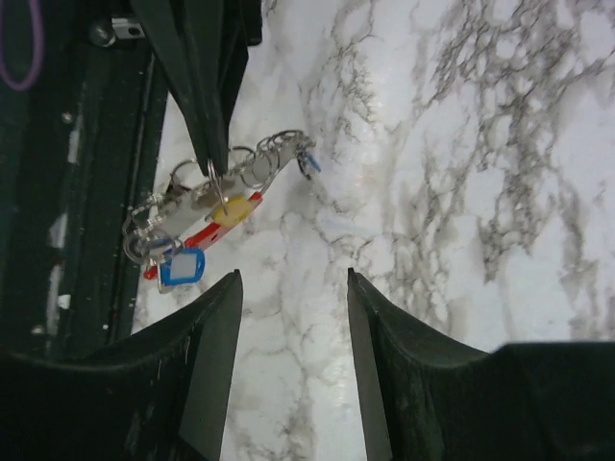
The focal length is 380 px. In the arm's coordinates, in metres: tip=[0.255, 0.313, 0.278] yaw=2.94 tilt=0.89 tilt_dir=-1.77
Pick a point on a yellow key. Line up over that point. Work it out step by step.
Yellow key: pixel (240, 206)
Where the gripper would land: (307, 254)
Offset right in the image ≈ -0.035 m
Offset up in the image ≈ 0.037 m
Image right, in the arm's axes = (cos(yaw), sin(yaw)) = (cos(2.94), sin(2.94)) = (-0.980, 0.200)
Image up, in the arm's axes = (-sin(yaw), cos(yaw)) = (-0.200, -0.980)
Move = offset right * image right + offset up * image up = -0.035 * (-0.980, 0.200) + 0.037 * (-0.200, -0.980) = (0.027, -0.043) m
New position = tip + move = (0.255, 0.313) + (0.027, -0.043) = (0.282, 0.270) m
Distance to move = sqrt(0.027^2 + (-0.043)^2) = 0.051 m
Lined up before the move (within 0.02 m)? 0.051 >= 0.02, so no
